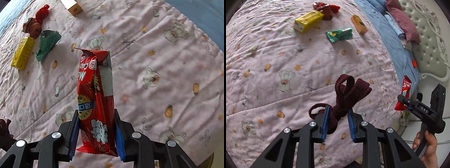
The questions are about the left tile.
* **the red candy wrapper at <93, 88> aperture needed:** 0.032 m
